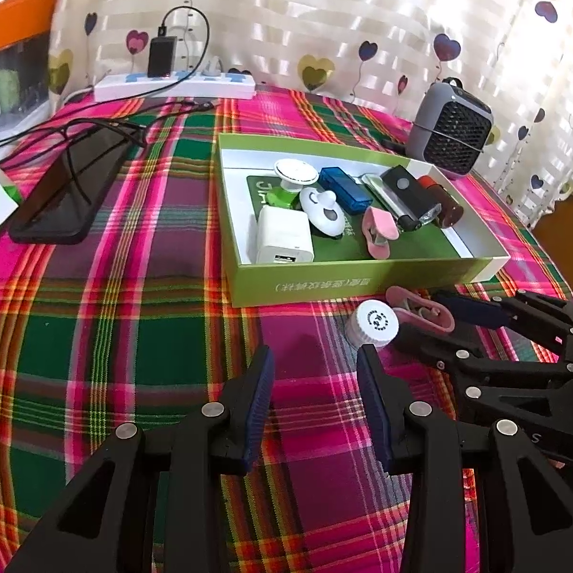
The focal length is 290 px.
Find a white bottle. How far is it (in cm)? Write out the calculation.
Position in the image: (373, 328)
Edge pixels: (354, 346), (389, 307)
Span in the image = sqrt((389 - 354)^2 + (346 - 307)^2) = 52 px
Actual span: about 3.0 cm
Distance = focal length * actual span / span in the image = 290 * 3.0 / 52 = 16.7 cm
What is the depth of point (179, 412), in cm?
11.3
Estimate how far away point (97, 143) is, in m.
0.203
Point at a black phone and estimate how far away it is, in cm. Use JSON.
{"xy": [70, 182], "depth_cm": 16.6}
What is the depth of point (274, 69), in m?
0.435
